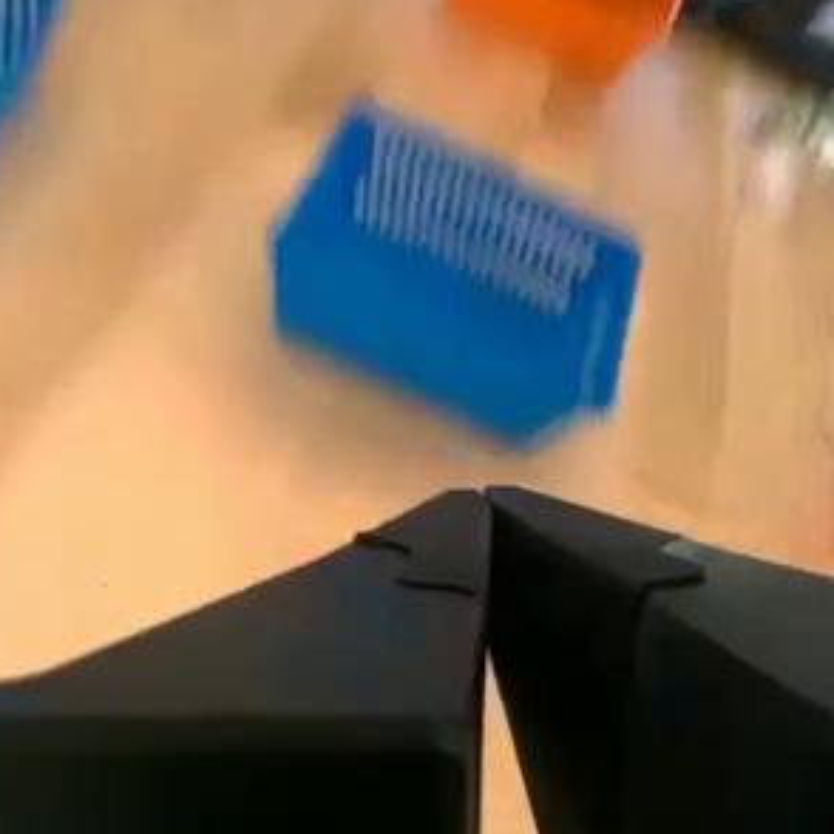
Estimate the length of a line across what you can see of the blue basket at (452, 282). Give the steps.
Real size ≈ 10.7 cm
Opposite edges: (411, 389), (512, 173)
Apparent size = sqrt((512 - 411)^2 + (389 - 173)^2) = 238 px
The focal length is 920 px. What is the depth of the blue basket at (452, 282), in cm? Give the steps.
Distance = focal length * real size / apparent size = 920 * 10.7 / 238 = 41.4 cm
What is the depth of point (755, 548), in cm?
45.1
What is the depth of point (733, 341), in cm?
52.7
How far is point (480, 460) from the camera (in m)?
0.419
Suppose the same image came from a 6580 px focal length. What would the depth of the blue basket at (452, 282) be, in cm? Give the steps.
Distance = focal length * real size / apparent size = 6580 * 10.7 / 238 = 295.8 cm
